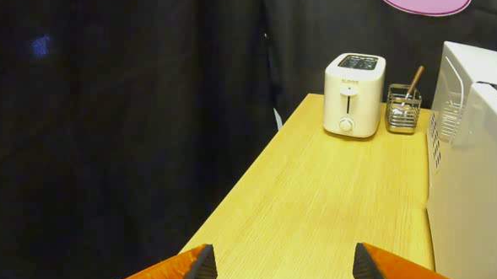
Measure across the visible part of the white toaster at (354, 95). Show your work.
True size: about 12.1 cm
Opposite edges: (324, 92), (381, 98)
Apparent size = sqrt((381 - 324)^2 + (98 - 92)^2) = 57 px
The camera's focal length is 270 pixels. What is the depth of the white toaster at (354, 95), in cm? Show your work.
Depth = focal length * true size / apparent size = 270 * 12.1 / 57 = 57.3 cm
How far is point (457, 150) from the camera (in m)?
0.297
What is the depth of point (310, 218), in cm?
39.0
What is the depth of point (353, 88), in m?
0.525
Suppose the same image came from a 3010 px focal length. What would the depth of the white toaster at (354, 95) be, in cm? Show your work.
Depth = focal length * true size / apparent size = 3010 * 12.1 / 57 = 639.0 cm
